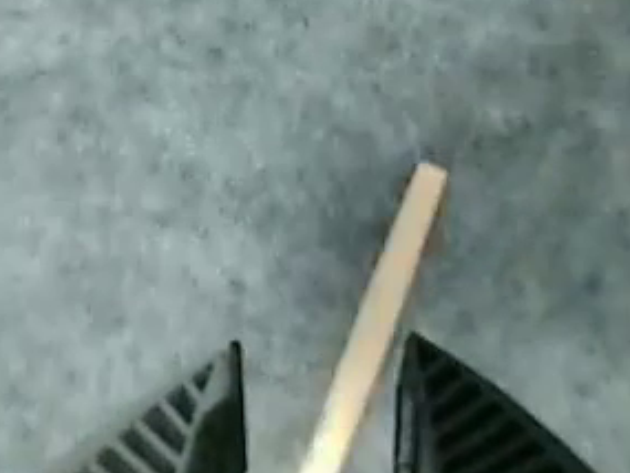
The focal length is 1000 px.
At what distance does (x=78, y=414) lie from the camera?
0.151 metres

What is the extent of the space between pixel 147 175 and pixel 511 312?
57 mm

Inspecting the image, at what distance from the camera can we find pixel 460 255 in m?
0.145

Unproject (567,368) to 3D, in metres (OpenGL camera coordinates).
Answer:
(0.037, -0.019, -0.145)

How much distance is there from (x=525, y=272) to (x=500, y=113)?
2.3cm

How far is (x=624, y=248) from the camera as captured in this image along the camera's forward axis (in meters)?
0.143

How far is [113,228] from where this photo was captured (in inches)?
5.82

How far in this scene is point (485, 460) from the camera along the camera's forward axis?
105 mm

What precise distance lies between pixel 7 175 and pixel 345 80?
0.051 meters

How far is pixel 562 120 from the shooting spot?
142mm

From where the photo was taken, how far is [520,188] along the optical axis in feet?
0.470

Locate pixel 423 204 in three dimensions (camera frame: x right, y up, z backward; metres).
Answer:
(0.016, 0.005, -0.144)

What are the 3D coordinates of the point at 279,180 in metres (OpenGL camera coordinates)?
(-0.005, 0.008, -0.145)

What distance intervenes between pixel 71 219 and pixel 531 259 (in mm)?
68

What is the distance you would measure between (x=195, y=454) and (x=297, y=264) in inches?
1.71

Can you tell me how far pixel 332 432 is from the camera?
0.486 ft

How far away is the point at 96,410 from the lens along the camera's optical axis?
15.1cm

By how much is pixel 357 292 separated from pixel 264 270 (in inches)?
0.55
